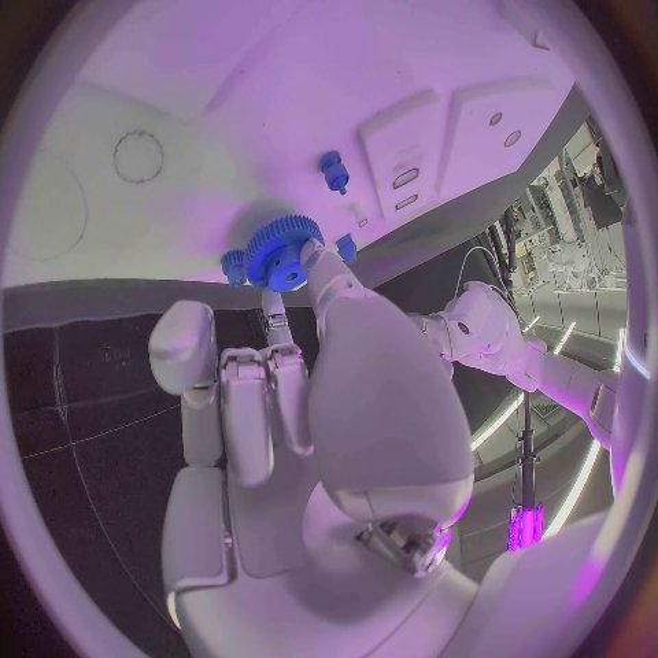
### For this image, determine the depth of pixel (x=174, y=263). Tell me briefly.
Roughly 11.1cm from the viewpoint.

### is pixel (x=305, y=192) behind pixel (x=399, y=259) depth-wise
no

### Can you tell how far pixel (x=274, y=187) is from the camera? Tell me briefly.
Close to 9.9cm.

### Find the distance between pixel (x=255, y=132) and the camera. Tell me briefly.
Approximately 6.2cm.

